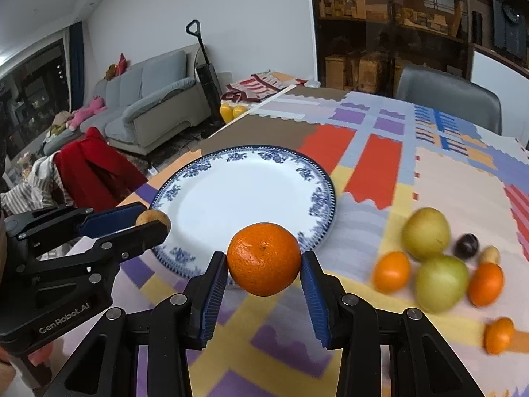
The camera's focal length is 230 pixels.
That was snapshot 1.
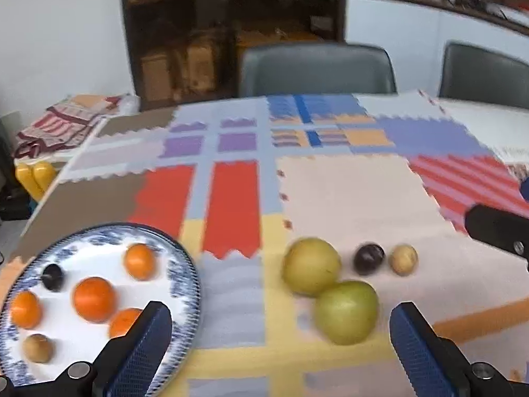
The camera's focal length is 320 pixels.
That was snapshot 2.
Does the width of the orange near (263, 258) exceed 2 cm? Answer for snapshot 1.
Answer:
Yes.
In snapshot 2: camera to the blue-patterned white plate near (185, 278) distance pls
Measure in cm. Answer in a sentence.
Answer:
The blue-patterned white plate near (185, 278) sits 26.8 cm from the camera.
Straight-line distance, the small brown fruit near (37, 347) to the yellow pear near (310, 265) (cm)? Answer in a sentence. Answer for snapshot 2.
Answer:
A string stretched from the small brown fruit near (37, 347) to the yellow pear near (310, 265) would measure 23.8 cm.
